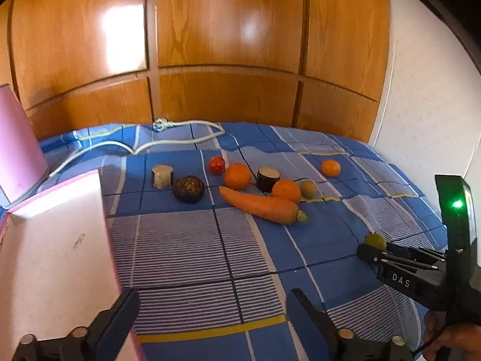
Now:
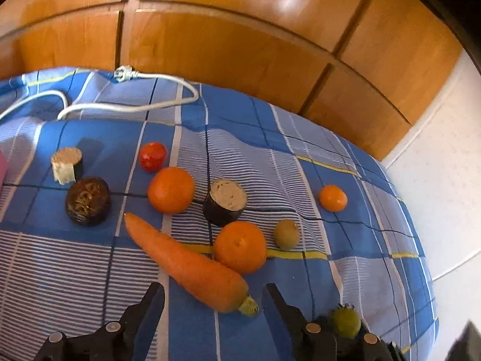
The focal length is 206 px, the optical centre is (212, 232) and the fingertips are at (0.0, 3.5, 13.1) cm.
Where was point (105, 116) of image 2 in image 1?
[167, 150]
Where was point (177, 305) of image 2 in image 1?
[262, 227]
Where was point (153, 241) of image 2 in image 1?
[241, 195]
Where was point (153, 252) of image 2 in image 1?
[241, 202]
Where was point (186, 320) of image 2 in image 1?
[270, 233]
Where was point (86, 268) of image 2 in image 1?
[201, 221]
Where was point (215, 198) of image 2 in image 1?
[263, 173]
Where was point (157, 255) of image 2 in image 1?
[244, 203]
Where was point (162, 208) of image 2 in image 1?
[236, 186]
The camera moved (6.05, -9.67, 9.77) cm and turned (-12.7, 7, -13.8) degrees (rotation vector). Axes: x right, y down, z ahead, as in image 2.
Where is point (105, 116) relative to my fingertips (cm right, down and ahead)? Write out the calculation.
In image 1: (167, 150)
Lens distortion: too large to triangulate
Depth by eye ≈ 20.1 cm
Right of the camera ≈ -13.3 cm
Down from the camera ≈ -14.4 cm
Offset = (right, down, depth) - fingertips = (-13.3, -14.4, 20.1) - (0.0, 3.5, 13.1) = (-13.3, -17.9, 7.0) cm
Would closing now pinch that exact spot? no
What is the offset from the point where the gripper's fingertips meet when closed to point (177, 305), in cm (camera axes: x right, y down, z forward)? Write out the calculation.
In image 1: (262, 227)
Lens distortion: small
Without the rotation = (262, 227) rotated by (12.7, -7, 13.8) degrees = (242, 191)
Disparity in y = 191 - 305 = -114 px
Pixels from centre = 191 - 232 = -41 px
Depth = (focal length × move down - pixels from centre × move ahead) / disparity = (206 × (-9.67) - (-41) × 9.77) / (-114) = (-1992.02 - (-400.57)) / (-114) = -1591.45 / (-114) = 14.0 cm
Right of the camera ≈ -2.5 cm
Down from the camera ≈ 5.2 cm
Offset = (right, down, depth) - fingertips = (-2.5, 5.2, 14.0) - (0.0, 3.5, 13.1) = (-2.5, 1.7, 0.9) cm
Would closing now pinch that exact spot? no
